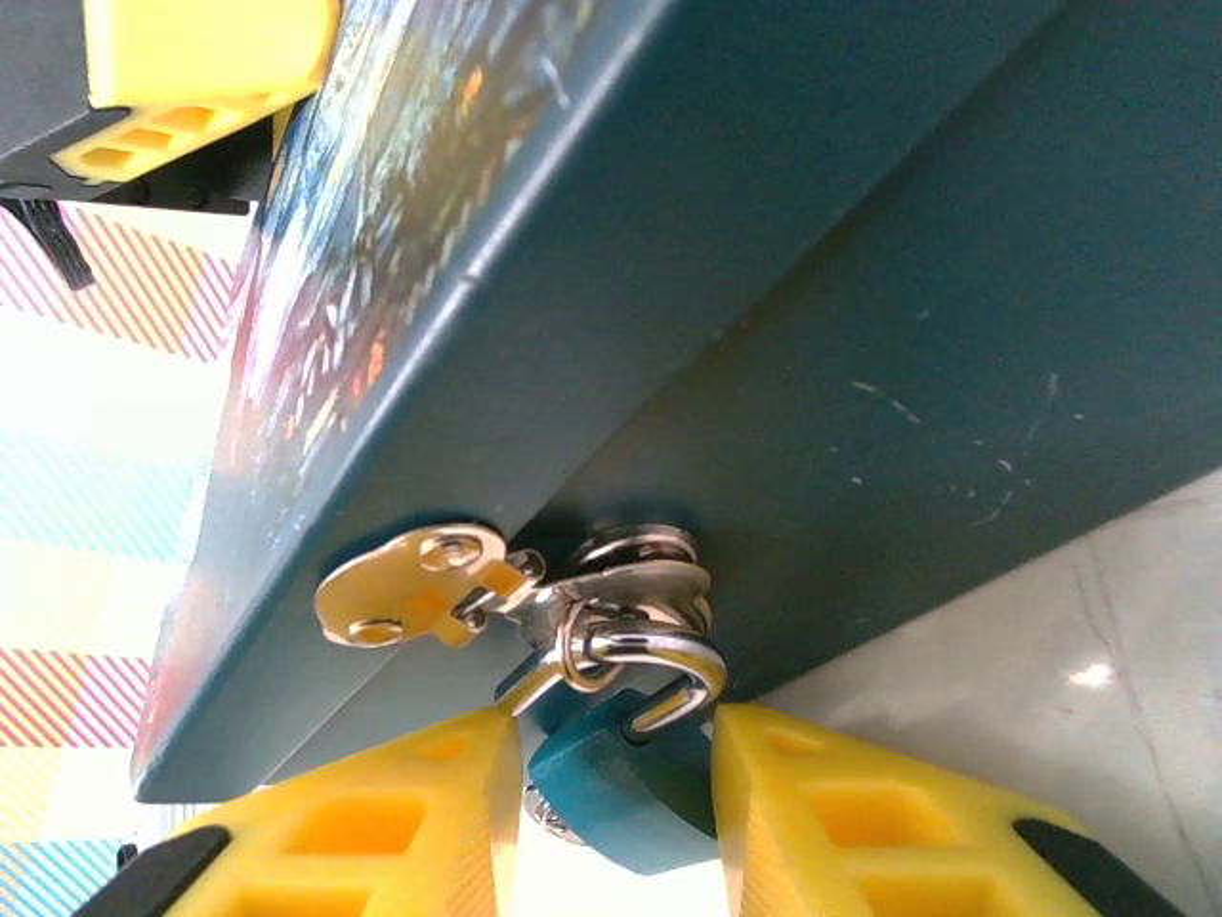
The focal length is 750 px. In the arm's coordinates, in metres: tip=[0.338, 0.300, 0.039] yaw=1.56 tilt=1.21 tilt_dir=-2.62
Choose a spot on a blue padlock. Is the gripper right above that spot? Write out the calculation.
Blue padlock: pixel (631, 797)
Where the gripper would land: (615, 744)
Error right in the picture ≈ -0.005 m (measured parallel to the ground, though from here the point appears right of the landing spot)
Error up in the picture ≈ -0.006 m
Picture right, in the arm's axes = (cos(yaw), sin(yaw)) = (cos(1.56), sin(1.56)) = (0.011, 1.000)
Picture up, in the arm's axes = (-sin(yaw), cos(yaw)) = (-1.000, 0.011)
Move = error right × picture right + error up × picture up = -0.005 × (0.011, 1.000) + (-0.006) × (-1.000, 0.011) = (0.006, -0.005) m
New position = tip + move = (0.338, 0.300) + (0.006, -0.005) = (0.344, 0.295) m
Distance to move = √(0.006² + (-0.005)²) = 0.008 m
Lined up (within 0.02 m)? 0.008 < 0.02, so yes
